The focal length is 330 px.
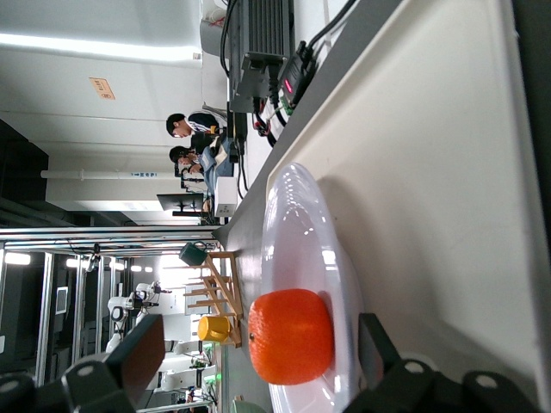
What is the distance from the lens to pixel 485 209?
0.12 m

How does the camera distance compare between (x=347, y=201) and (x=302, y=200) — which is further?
(x=302, y=200)

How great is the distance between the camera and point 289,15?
0.41m

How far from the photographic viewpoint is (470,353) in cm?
12.3

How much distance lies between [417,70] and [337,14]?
0.16 m

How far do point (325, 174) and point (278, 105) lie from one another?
195 mm

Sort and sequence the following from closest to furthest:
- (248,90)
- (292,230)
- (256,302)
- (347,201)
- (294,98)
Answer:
1. (347,201)
2. (256,302)
3. (292,230)
4. (294,98)
5. (248,90)

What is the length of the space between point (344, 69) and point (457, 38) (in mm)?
122

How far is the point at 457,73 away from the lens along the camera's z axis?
0.429 ft

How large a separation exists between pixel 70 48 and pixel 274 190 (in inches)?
149.08

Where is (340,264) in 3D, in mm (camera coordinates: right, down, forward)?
(33, 31, 180)

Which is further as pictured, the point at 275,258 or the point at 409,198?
the point at 275,258

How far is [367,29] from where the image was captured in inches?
8.28

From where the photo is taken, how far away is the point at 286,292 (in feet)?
0.85

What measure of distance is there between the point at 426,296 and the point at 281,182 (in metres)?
0.19

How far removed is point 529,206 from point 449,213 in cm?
3.3

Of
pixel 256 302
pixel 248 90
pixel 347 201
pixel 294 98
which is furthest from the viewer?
pixel 248 90

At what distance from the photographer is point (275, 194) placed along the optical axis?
13.44 inches

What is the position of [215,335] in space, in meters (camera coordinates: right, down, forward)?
(-0.170, 0.349, 0.901)

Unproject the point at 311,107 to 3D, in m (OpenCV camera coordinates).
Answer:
(0.032, -0.098, 0.325)

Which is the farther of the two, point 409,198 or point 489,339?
point 409,198

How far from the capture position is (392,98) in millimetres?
174

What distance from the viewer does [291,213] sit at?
1.078ft
